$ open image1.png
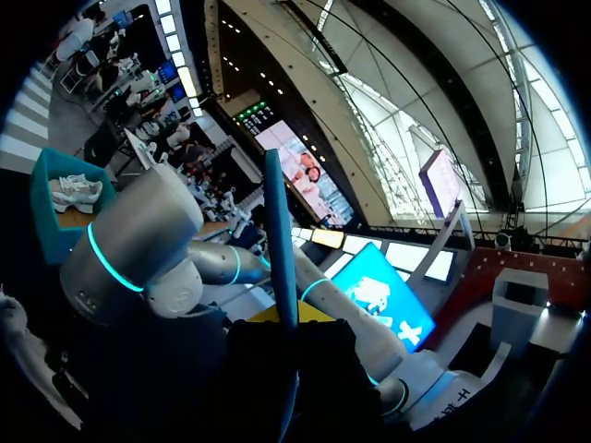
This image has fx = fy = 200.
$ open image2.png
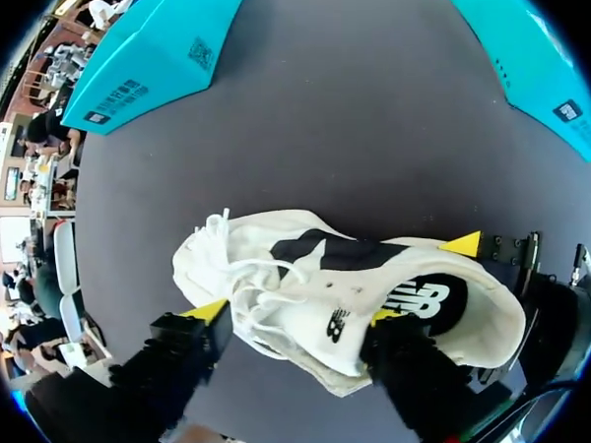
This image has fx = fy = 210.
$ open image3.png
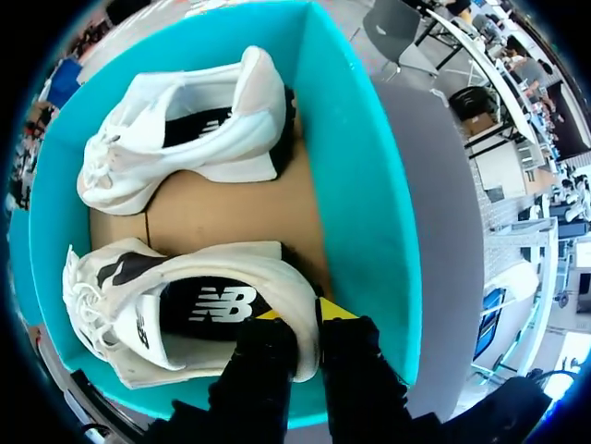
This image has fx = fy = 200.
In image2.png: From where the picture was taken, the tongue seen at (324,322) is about 0.09 m away.
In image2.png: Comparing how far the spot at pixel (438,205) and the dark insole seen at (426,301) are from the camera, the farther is the spot at pixel (438,205).
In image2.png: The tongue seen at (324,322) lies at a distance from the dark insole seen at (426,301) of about 0.10 m.
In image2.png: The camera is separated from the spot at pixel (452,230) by 0.16 m.
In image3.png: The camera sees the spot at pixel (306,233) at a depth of 0.20 m.
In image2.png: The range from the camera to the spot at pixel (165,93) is 0.22 m.
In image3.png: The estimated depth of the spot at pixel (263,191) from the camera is 0.20 m.
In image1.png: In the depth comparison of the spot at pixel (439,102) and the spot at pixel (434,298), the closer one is the spot at pixel (434,298).
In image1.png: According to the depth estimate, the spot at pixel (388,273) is 1.36 m from the camera.
